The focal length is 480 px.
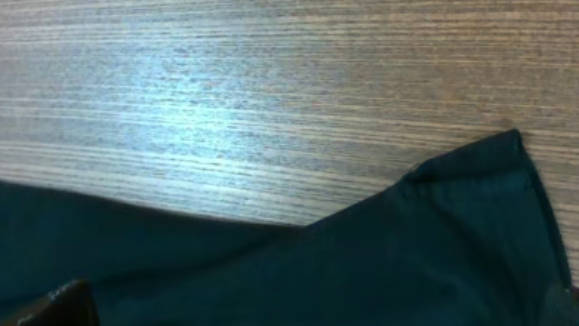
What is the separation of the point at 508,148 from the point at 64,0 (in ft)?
0.781

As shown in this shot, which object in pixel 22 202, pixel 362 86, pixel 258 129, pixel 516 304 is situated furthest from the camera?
pixel 22 202

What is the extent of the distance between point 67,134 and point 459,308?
213mm

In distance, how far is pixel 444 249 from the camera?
18.3 centimetres

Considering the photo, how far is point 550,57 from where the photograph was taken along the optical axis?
0.166 metres

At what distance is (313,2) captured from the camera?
0.204 metres

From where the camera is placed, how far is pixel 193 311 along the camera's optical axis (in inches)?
9.20

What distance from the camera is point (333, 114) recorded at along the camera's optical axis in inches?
7.95

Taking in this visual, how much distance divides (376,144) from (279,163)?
0.147 ft

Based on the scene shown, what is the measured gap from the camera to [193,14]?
230mm

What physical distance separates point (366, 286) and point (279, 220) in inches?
1.85

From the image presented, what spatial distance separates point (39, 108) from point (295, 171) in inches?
6.18

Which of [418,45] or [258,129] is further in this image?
[258,129]

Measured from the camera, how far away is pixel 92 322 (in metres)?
0.099

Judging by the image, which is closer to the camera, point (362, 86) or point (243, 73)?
point (362, 86)

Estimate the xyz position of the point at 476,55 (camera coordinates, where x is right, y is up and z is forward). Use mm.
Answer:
(72, 41, 177)

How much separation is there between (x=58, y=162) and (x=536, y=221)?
0.236 m

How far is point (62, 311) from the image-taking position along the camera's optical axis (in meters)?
0.087

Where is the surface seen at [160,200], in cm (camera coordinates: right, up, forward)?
(-6.2, -1.8, 24.0)

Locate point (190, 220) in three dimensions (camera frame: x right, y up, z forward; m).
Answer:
(-0.046, -0.026, 0.234)

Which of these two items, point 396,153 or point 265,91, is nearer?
point 396,153

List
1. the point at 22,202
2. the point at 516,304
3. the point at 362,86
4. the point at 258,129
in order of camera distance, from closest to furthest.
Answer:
1. the point at 516,304
2. the point at 362,86
3. the point at 258,129
4. the point at 22,202

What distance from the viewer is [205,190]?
0.230m
